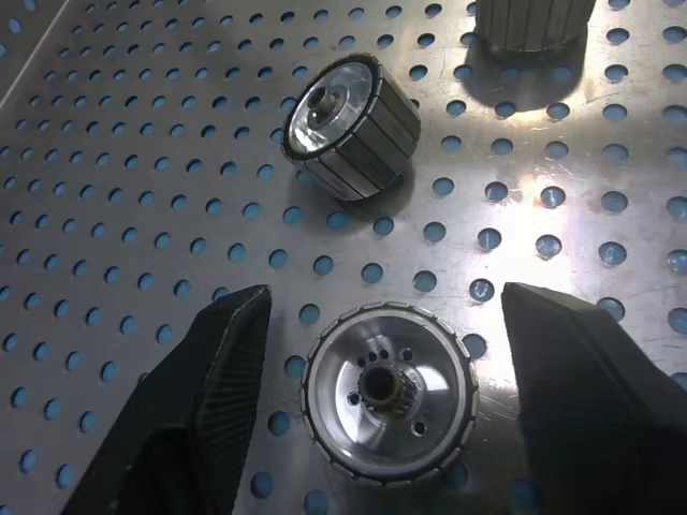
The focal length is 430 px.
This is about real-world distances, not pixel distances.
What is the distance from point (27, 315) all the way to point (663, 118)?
0.226m

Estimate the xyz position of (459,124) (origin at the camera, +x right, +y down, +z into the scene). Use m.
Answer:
(0.040, -0.046, 0.137)

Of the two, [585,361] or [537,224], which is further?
[537,224]

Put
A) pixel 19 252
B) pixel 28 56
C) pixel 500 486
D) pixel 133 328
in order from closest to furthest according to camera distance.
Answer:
pixel 500 486 → pixel 133 328 → pixel 19 252 → pixel 28 56

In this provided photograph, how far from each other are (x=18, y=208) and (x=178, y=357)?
16.6 centimetres

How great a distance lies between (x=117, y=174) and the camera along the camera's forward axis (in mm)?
174

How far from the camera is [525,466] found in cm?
9.6

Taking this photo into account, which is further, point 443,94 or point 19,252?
point 19,252

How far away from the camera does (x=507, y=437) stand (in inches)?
3.89

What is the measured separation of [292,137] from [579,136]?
0.087 metres

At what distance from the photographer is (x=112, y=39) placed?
21.9 centimetres

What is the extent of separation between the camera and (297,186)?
0.145m

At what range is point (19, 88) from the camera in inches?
8.58

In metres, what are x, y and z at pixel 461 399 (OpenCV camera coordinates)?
(0.025, 0.029, 0.087)

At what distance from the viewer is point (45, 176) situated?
18.8cm

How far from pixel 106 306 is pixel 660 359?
0.166 m

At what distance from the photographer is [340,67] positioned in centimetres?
12.8

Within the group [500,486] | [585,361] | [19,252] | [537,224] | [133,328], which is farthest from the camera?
[19,252]

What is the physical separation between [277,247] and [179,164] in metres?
0.062

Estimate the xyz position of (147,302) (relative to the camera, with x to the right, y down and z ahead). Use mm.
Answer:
(-66, 13, 143)

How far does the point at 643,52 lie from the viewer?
0.129 meters

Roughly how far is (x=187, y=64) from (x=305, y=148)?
0.357 feet
